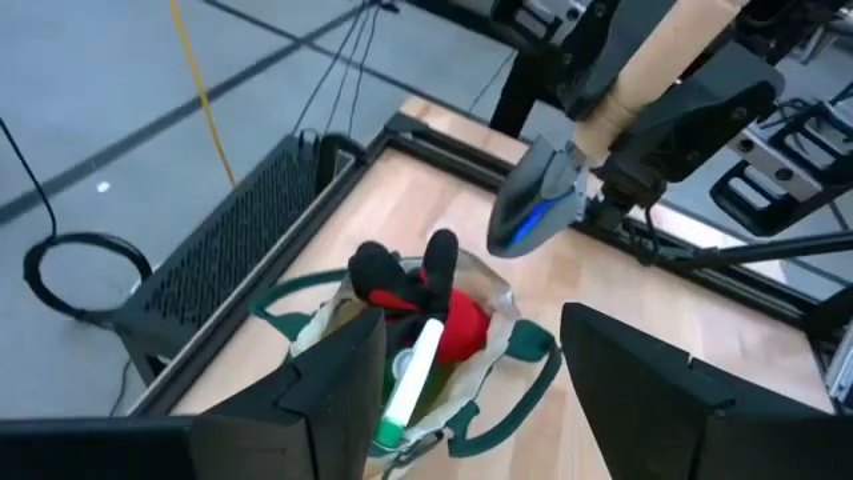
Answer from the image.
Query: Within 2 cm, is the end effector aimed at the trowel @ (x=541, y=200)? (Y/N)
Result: N.
